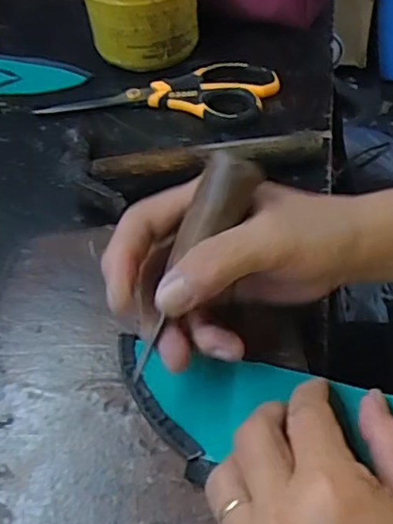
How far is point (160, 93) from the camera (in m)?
0.52
